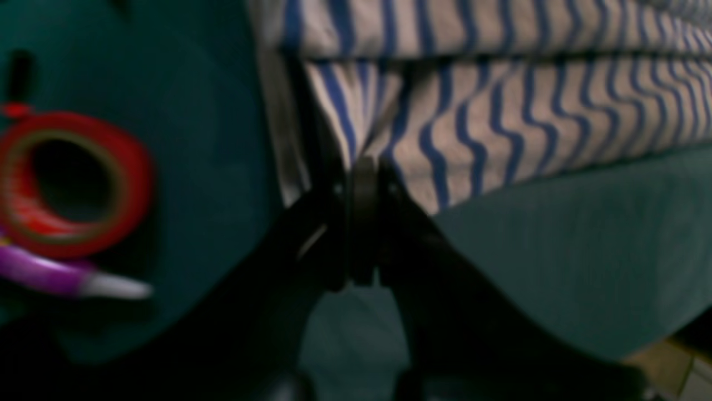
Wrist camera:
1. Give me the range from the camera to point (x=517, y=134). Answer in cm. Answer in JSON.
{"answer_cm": 14.8}
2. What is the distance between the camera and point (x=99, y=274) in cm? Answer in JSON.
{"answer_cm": 10.9}
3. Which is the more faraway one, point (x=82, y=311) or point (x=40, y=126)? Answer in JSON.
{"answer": "point (x=82, y=311)"}
